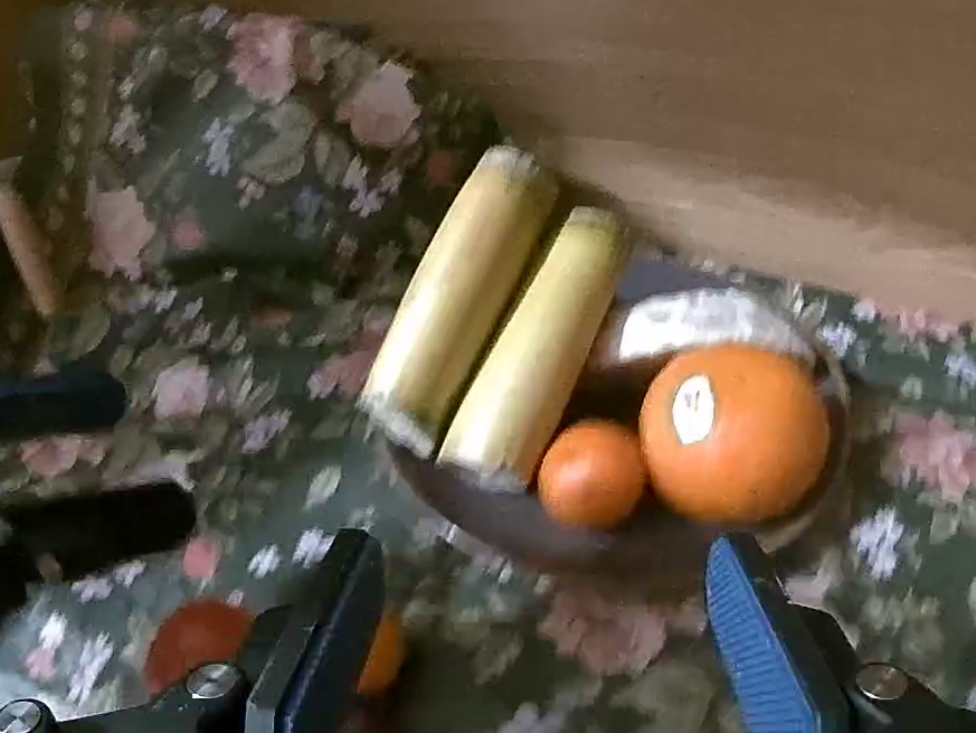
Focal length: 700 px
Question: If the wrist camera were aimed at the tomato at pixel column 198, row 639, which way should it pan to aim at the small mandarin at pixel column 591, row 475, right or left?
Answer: right

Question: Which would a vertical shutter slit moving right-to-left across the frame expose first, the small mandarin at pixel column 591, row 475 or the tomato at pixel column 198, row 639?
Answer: the small mandarin

